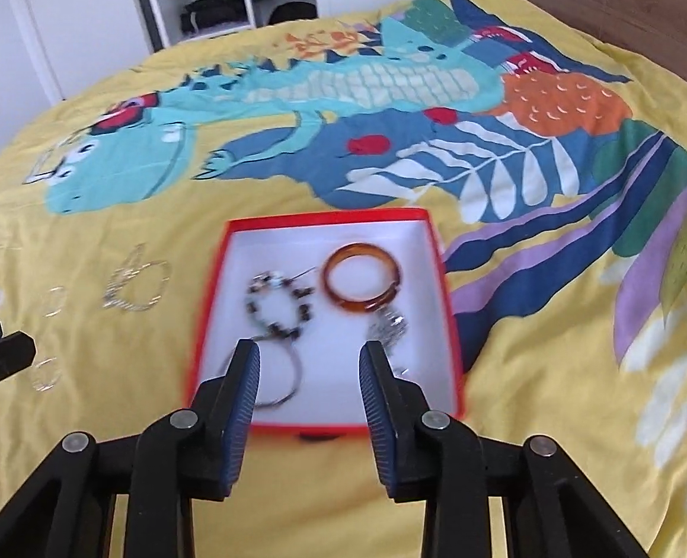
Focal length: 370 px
How much depth separates the spot at (370, 127) from the spot at (224, 55)? Tell me briefly.
Around 12.4 in deeper.
is the spot at (92, 399) further away than 4 in from cam
Yes.
Guess how far the spot at (341, 107) is from the lens. Tell me briefly.
Looks like 21.8 in.
Let me know the depth of the spot at (614, 201). Answer in a sentence.
I'd estimate 13.9 in.
Q: distance between the spot at (288, 387) and the spot at (76, 195)? Tell me briefly.
Close to 19.9 in.
How far is the spot at (341, 107) to the spot at (224, 55)? Answer in a sentence.
My estimate is 20.9 in.
Depth order question: does the spot at (288, 387) come after the spot at (76, 195) going away from the camera?
No.
